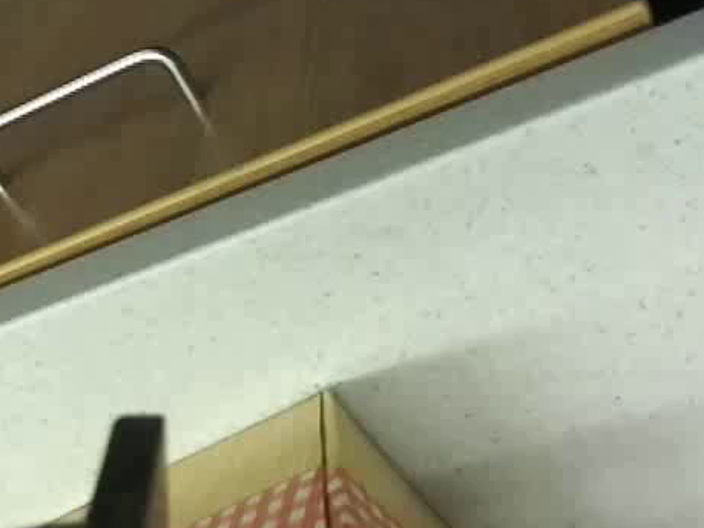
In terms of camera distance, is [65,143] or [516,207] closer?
[516,207]

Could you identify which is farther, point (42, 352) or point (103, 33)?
point (103, 33)

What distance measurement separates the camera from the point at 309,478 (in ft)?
1.152

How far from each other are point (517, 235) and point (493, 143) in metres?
0.036

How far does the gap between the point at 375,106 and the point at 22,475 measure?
0.675ft

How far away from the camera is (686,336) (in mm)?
395

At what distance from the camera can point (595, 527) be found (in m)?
0.453

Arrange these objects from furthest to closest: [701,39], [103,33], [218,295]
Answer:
[103,33] > [218,295] > [701,39]

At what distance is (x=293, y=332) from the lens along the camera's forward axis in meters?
0.399

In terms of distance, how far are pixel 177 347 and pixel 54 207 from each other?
0.097 meters

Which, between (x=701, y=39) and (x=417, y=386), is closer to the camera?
(x=701, y=39)

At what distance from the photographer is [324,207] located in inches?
14.47

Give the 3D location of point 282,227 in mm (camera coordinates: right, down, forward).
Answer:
(-23, -12, 373)

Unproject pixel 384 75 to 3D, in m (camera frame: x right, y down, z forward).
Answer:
(0.011, -0.068, 0.413)

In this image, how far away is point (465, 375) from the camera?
0.408m

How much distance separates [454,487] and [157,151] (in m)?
0.180

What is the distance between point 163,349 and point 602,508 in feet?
0.601

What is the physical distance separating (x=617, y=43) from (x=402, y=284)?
103 mm

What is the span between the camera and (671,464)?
1.414 ft

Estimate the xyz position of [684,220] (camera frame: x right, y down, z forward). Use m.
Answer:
(0.104, -0.013, 0.367)

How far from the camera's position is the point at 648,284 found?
0.382 metres

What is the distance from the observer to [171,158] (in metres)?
0.443

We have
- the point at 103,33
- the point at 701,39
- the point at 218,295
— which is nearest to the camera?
the point at 701,39
